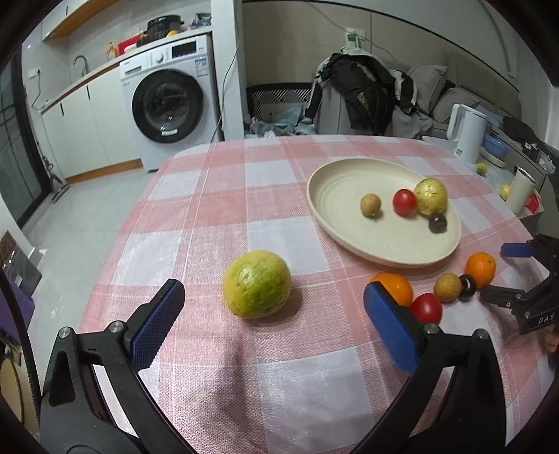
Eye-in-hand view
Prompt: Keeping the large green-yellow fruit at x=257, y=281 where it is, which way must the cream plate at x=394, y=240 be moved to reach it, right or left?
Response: left

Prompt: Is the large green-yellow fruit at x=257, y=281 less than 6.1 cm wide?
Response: yep

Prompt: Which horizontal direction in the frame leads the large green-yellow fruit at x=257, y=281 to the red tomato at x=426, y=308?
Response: right

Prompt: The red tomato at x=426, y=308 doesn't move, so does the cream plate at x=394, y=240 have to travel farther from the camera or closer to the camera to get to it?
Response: closer

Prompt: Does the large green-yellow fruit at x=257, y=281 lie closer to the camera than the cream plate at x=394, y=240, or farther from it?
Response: closer

